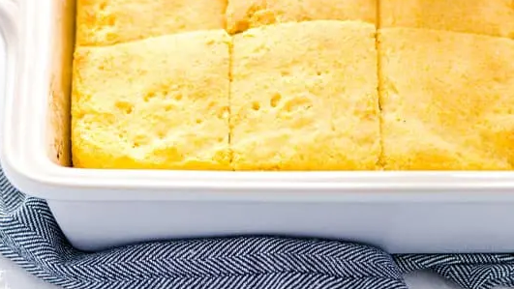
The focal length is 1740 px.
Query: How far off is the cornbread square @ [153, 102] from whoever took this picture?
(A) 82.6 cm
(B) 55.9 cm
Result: A
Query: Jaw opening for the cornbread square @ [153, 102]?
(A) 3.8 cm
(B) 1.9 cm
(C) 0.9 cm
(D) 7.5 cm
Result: D
